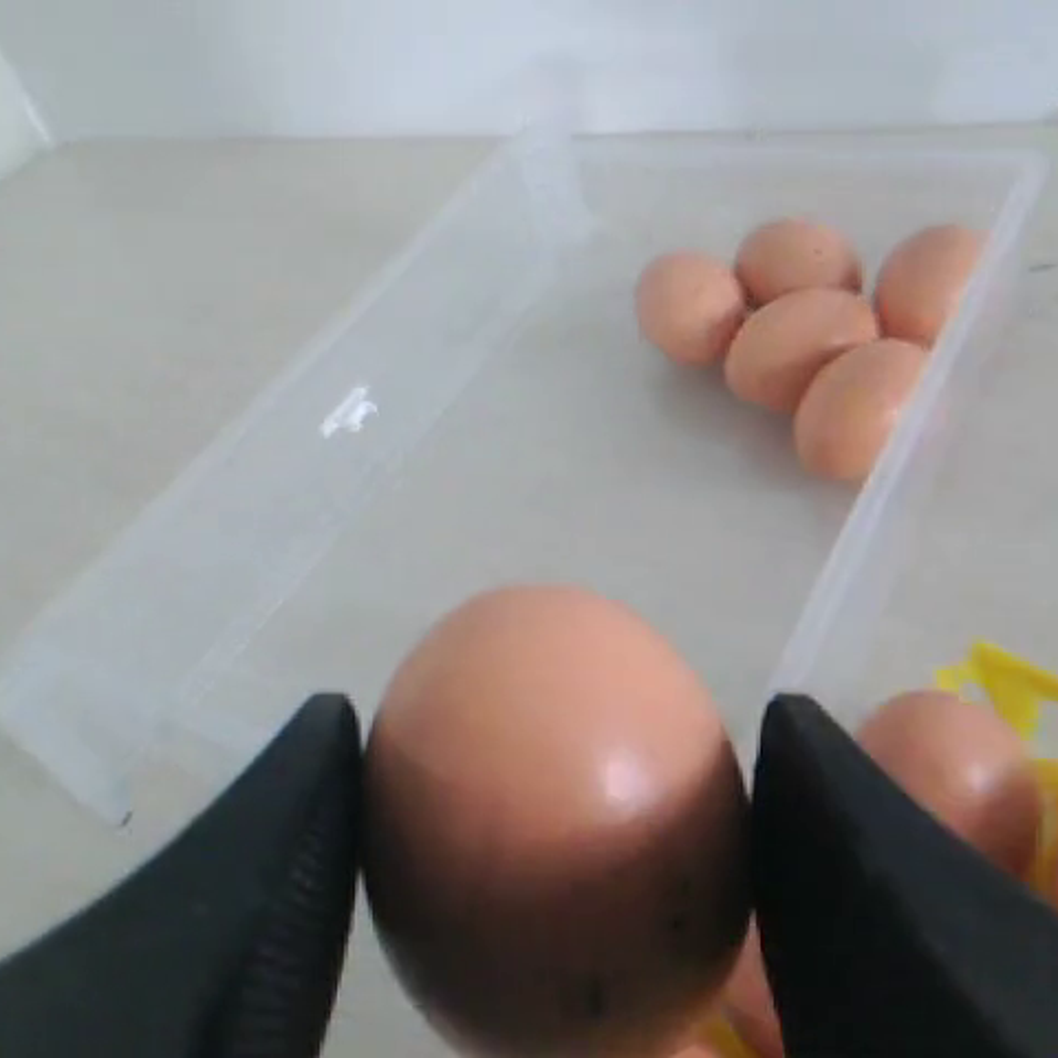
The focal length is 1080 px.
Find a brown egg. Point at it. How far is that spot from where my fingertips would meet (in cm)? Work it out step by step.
Where the fingertips would meet: pixel (562, 773), depth ≈ 12.0 cm
Brown egg: pixel (558, 799), depth ≈ 9.5 cm
Forward = object depth - fingertip depth = 9.5 - 12.0 = -2.5 cm
Right of the fingertips ≈ 0.0 cm
Down from the fingertips ≈ -0.4 cm
Distance = √(forward² + right² + down²) = √((-2.5)² + 0.0² + (-0.4)²) = 2.5 cm
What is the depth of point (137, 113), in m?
0.846
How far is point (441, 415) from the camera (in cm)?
50.5
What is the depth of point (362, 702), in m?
0.390
